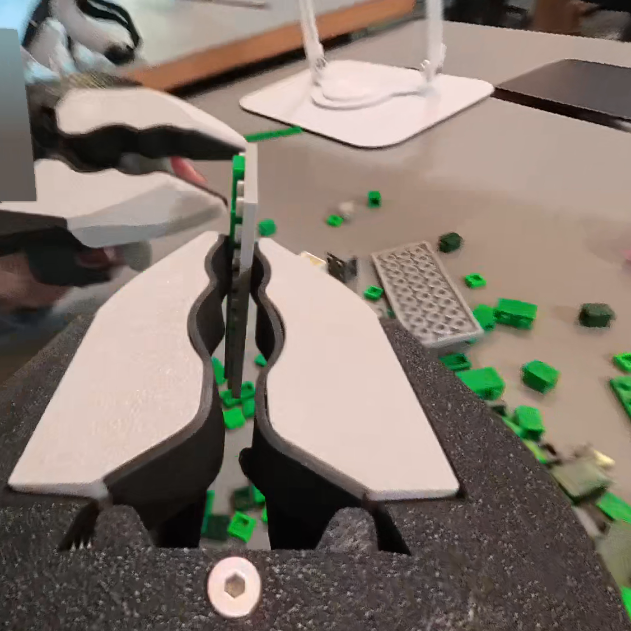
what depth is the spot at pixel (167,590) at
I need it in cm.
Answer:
5.0 centimeters.
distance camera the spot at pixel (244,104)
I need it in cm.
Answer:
49.2 centimeters.
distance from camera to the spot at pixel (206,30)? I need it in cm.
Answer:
61.7 centimeters.
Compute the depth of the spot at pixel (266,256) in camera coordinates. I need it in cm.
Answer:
11.2 centimeters.
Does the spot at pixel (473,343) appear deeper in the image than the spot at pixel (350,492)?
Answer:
Yep.
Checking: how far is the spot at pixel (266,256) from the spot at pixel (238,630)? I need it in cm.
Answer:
7.9 centimeters.
